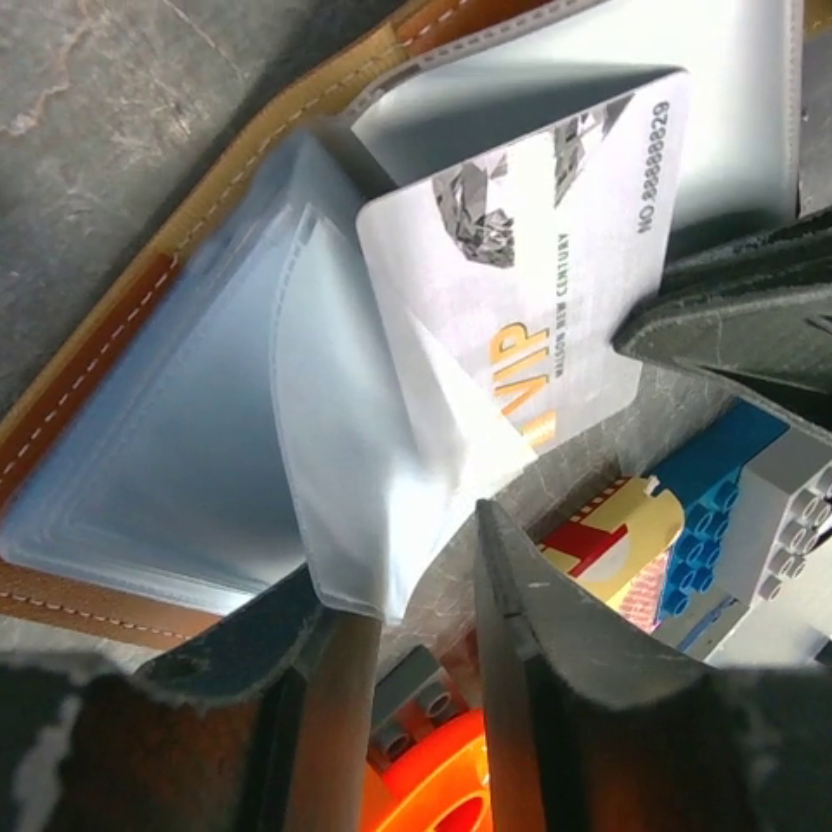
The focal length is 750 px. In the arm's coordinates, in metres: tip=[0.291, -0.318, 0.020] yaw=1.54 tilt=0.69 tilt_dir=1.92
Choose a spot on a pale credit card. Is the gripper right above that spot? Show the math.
Pale credit card: pixel (531, 260)
Spot straight below the gripper: (420, 512)
Offset right in the image: about 0.016 m
Offset up in the image: about 0.053 m
Image right, in the arm's axes = (cos(yaw), sin(yaw)) = (cos(1.54), sin(1.54)) = (0.031, 1.000)
Image up, in the arm's axes = (-sin(yaw), cos(yaw)) = (-1.000, 0.031)
Move = offset right * image right + offset up * image up = 0.016 * (0.031, 1.000) + 0.053 * (-1.000, 0.031) = (-0.053, 0.018) m
New position = tip + move = (0.291, -0.318) + (-0.053, 0.018) = (0.238, -0.300) m
Length of the move = sqrt((-0.053)^2 + 0.018^2) = 0.056 m
Lined up (within 0.02 m)? 0.056 >= 0.02, so no
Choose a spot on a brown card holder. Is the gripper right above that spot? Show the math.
Brown card holder: pixel (58, 416)
Spot straight below the gripper: (420, 512)
Offset right in the image: about -0.054 m
Offset up in the image: about 0.041 m
Image right, in the arm's axes = (cos(yaw), sin(yaw)) = (cos(1.54), sin(1.54)) = (0.031, 1.000)
Image up, in the arm's axes = (-sin(yaw), cos(yaw)) = (-1.000, 0.031)
Move = offset right * image right + offset up * image up = -0.054 * (0.031, 1.000) + 0.041 * (-1.000, 0.031) = (-0.043, -0.053) m
New position = tip + move = (0.291, -0.318) + (-0.043, -0.053) = (0.248, -0.371) m
Length of the move = sqrt((-0.043)^2 + (-0.053)^2) = 0.068 m
Lined up (within 0.02 m)? 0.068 >= 0.02, so no
